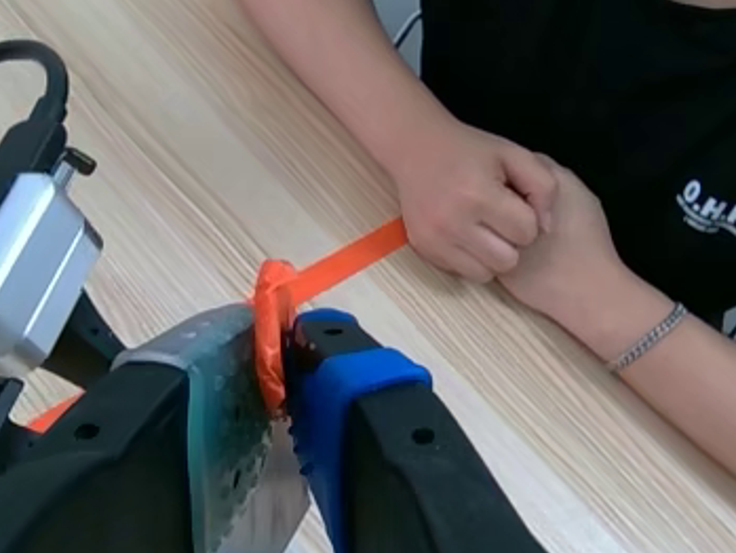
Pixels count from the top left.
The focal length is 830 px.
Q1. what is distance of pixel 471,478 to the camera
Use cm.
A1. ~8.2cm

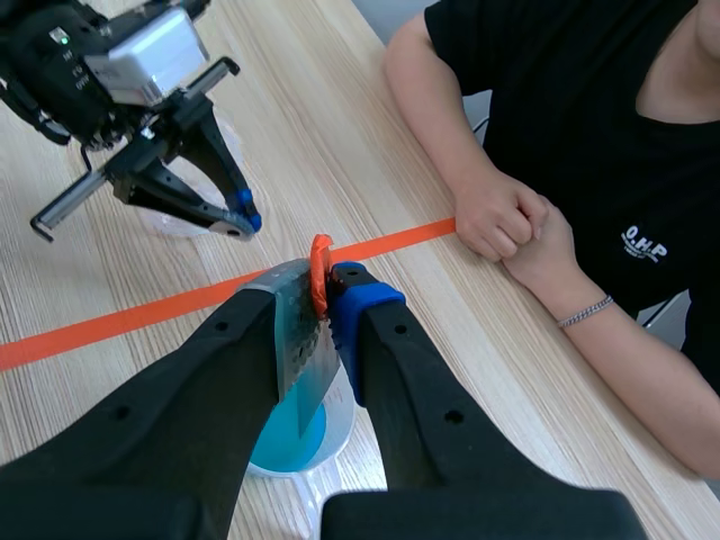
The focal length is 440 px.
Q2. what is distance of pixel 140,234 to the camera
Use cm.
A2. ~39.9cm

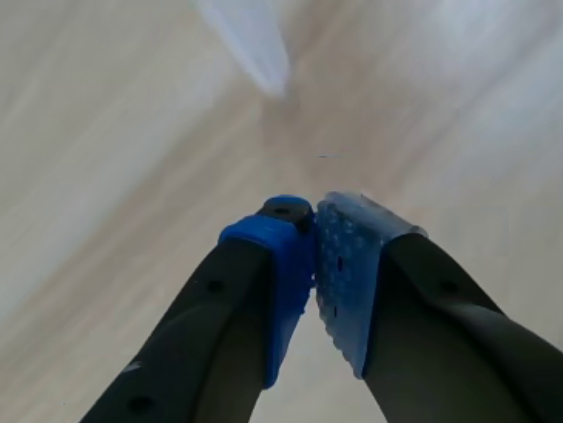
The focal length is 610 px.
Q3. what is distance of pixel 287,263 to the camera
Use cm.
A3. ~11.2cm

